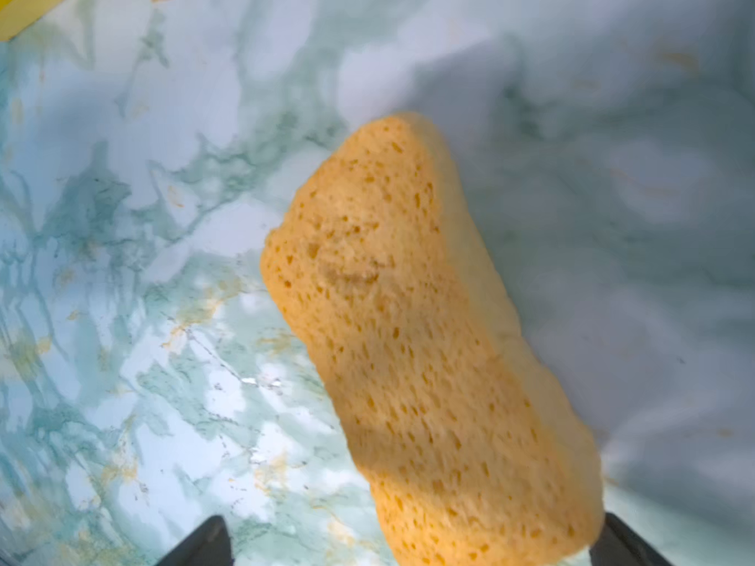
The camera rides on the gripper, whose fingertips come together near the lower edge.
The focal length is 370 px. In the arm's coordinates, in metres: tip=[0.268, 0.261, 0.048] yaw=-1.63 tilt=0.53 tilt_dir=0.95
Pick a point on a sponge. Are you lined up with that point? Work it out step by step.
Sponge: pixel (470, 444)
Spot straight below the gripper: (407, 527)
Gap right in the image ≈ 0.015 m
Gap up in the image ≈ 0.025 m
Image right, in the arm's axes = (cos(yaw), sin(yaw)) = (cos(-1.63), sin(-1.63)) = (-0.059, -0.998)
Image up, in the arm's axes = (-sin(yaw), cos(yaw)) = (0.998, -0.059)
Move = gap right × image right + gap up × image up = 0.015 × (-0.059, -0.998) + 0.025 × (0.998, -0.059) = (0.024, -0.016) m
Goal = tip + move = (0.268, 0.261) + (0.024, -0.016) = (0.292, 0.245) m
Distance to move = √(0.024² + (-0.016)²) = 0.029 m
Lined up (within 0.02 m)? 0.029 ≥ 0.02, so no
